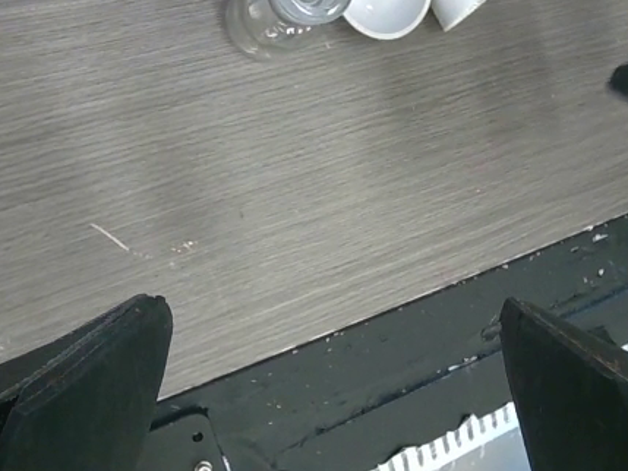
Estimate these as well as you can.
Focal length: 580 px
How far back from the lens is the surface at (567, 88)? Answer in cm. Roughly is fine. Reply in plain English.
The surface at (567, 88) appears at a camera distance of 41 centimeters.
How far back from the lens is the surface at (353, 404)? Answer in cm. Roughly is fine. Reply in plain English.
The surface at (353, 404) appears at a camera distance of 38 centimeters.
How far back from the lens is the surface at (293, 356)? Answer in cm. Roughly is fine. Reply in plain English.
The surface at (293, 356) appears at a camera distance of 37 centimeters.
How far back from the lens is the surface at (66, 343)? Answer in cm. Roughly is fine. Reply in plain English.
The surface at (66, 343) appears at a camera distance of 11 centimeters.
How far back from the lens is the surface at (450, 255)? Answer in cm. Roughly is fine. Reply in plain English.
The surface at (450, 255) appears at a camera distance of 40 centimeters.
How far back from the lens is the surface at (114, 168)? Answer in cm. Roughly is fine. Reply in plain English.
The surface at (114, 168) appears at a camera distance of 32 centimeters.
